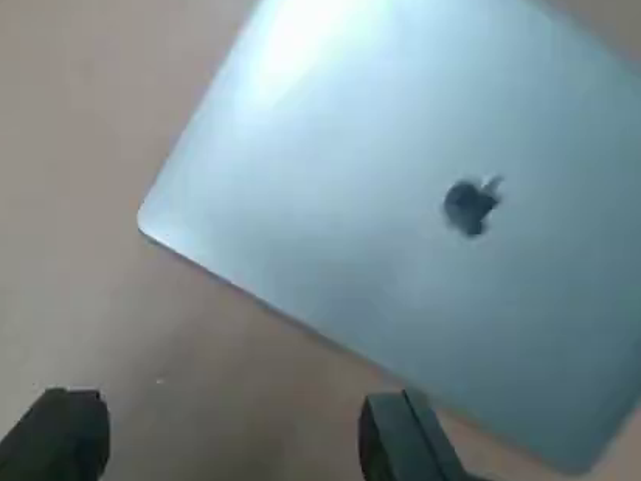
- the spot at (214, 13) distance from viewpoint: 12 in
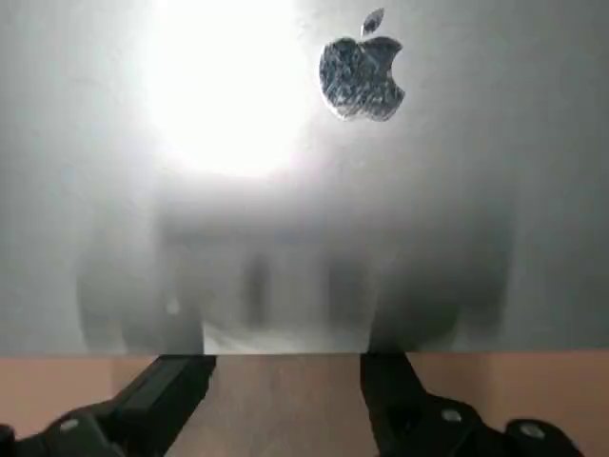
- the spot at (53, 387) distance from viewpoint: 6 in
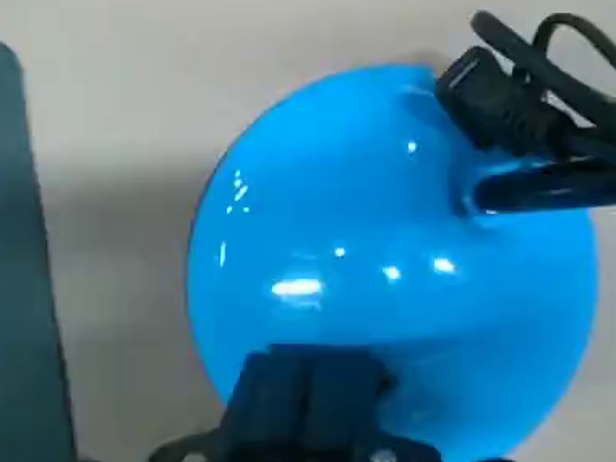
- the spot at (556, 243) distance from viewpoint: 8 in
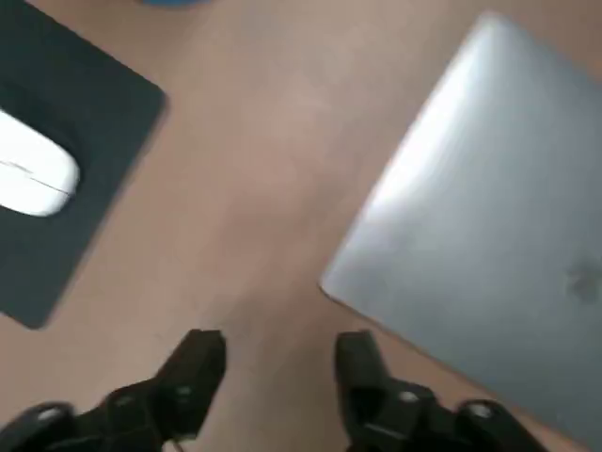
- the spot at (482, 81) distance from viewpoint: 10 in
